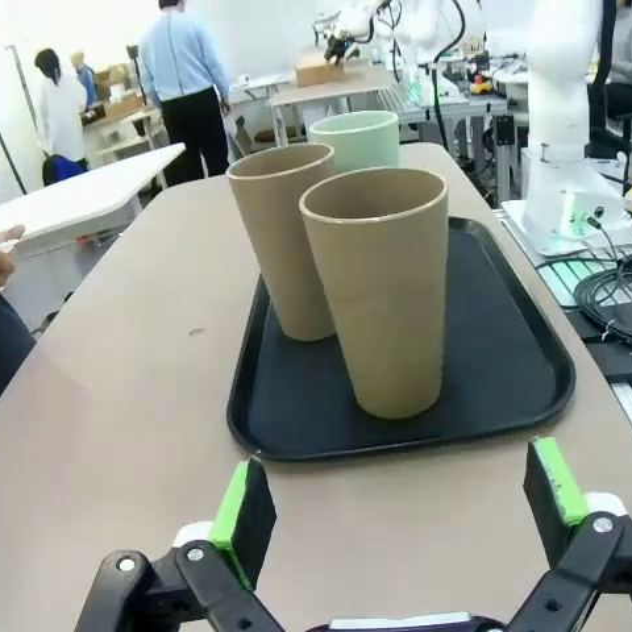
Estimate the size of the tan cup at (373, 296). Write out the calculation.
Actual size ~ 17.1 cm
Endpoints: (373, 169), (373, 415)
Size in pixels = 415 - 169 = 246 px
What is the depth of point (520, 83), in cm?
206.5
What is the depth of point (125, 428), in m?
0.364
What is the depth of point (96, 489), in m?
0.311
